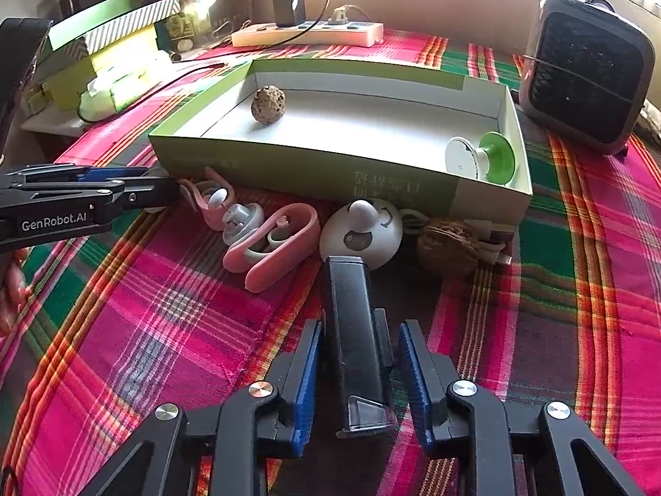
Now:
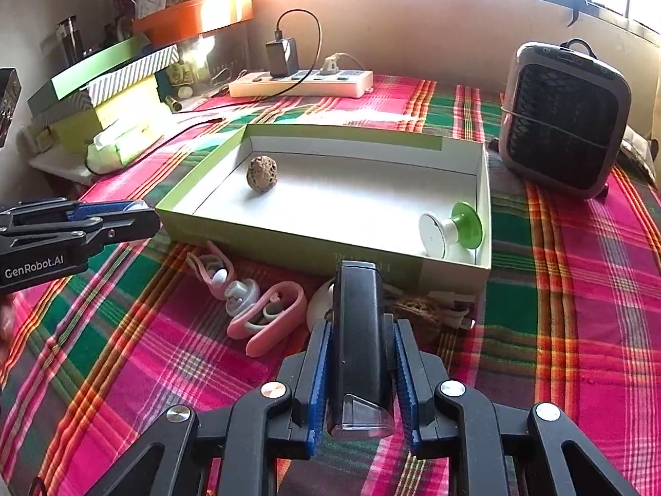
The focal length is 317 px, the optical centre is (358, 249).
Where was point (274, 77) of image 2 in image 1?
[279, 26]
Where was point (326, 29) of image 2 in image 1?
out of view
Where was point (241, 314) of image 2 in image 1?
[241, 241]
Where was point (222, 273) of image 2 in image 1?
[221, 193]
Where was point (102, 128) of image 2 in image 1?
[97, 75]
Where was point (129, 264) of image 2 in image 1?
hidden
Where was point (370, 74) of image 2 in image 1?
[380, 26]
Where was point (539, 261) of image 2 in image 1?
[569, 205]
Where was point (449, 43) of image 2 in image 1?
[461, 3]
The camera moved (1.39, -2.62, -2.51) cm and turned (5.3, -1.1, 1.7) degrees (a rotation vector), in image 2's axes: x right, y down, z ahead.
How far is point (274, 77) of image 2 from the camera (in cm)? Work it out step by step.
Match in image 1: (279, 26)
Lens distortion: too large to triangulate
Depth ≈ 47.6 cm
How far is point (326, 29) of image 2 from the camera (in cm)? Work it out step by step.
Match in image 1: out of view, so can't triangulate
Depth ≈ 54.6 cm
